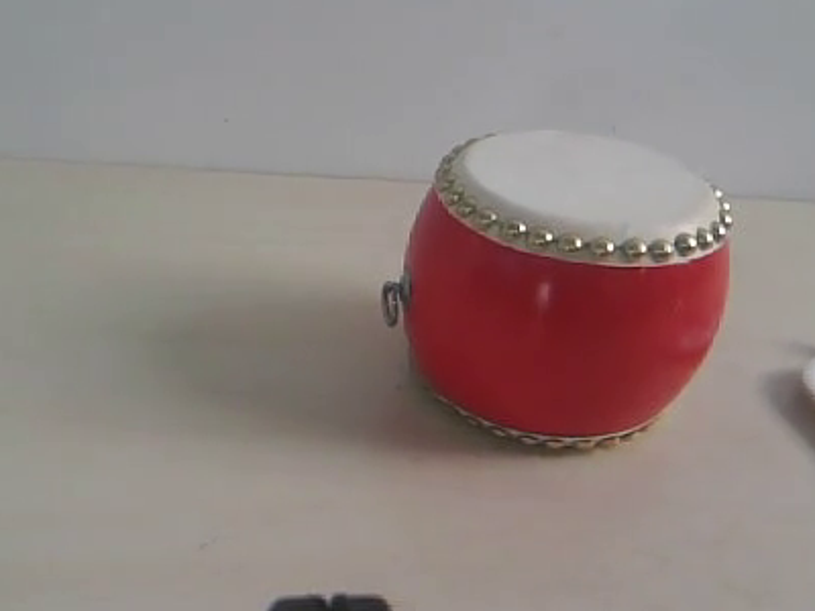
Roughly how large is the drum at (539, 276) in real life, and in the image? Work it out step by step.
True size: about 13.5 cm
Endpoints: (414, 222), (710, 350)
Apparent size = sqrt((710 - 414)^2 + (350 - 222)^2) = 322 px
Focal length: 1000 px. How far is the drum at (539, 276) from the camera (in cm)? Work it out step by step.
Depth = focal length * true size / apparent size = 1000 * 13.5 / 322 = 41.9 cm
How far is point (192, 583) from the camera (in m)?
0.359
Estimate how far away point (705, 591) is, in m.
0.374
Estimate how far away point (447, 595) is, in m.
0.363
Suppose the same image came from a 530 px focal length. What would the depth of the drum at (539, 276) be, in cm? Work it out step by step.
Depth = focal length * true size / apparent size = 530 * 13.5 / 322 = 22.2 cm
